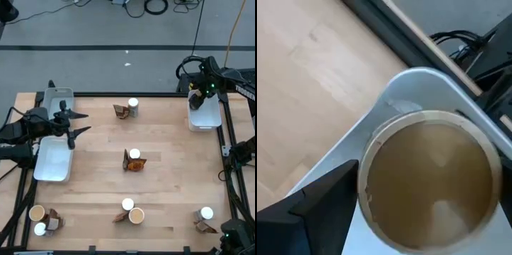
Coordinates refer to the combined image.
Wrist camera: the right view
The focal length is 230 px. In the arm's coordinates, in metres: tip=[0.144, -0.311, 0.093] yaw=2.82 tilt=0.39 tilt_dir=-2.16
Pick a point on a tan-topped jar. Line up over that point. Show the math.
Tan-topped jar: at (429, 180)
Where the gripper would land: (423, 168)
Offset right in the picture ≈ -0.001 m
Offset up in the picture ≈ -0.003 m
Picture right, in the arm's axes = (cos(yaw), sin(yaw)) = (cos(2.82), sin(2.82)) = (-0.949, 0.316)
Picture up, in the arm's axes = (-sin(yaw), cos(yaw)) = (-0.316, -0.949)
Move = offset right · picture right + offset up · picture up = -0.001 · (-0.949, 0.316) + (-0.003) · (-0.316, -0.949) = (0.002, 0.003) m
Target = tip + move = (0.144, -0.311) + (0.002, 0.003) = (0.146, -0.308) m
Length of the move = √(0.002² + 0.003²) = 0.004 m
Lined up before moving (within 0.02 m)? 0.004 < 0.02, so yes
